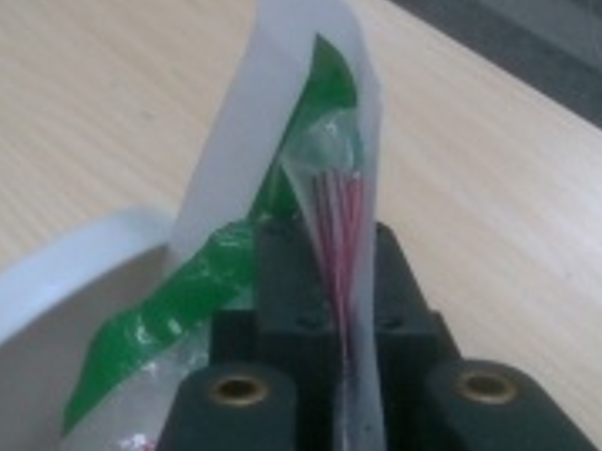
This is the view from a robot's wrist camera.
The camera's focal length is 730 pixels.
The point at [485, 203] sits 395 mm from the camera.
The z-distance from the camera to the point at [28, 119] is 386 mm.
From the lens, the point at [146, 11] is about 461 mm away.
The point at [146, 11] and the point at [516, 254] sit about 270 mm from each other.
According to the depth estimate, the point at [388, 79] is 451 mm from the camera.
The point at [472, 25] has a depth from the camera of 1679 mm.
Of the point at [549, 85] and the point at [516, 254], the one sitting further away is the point at [549, 85].
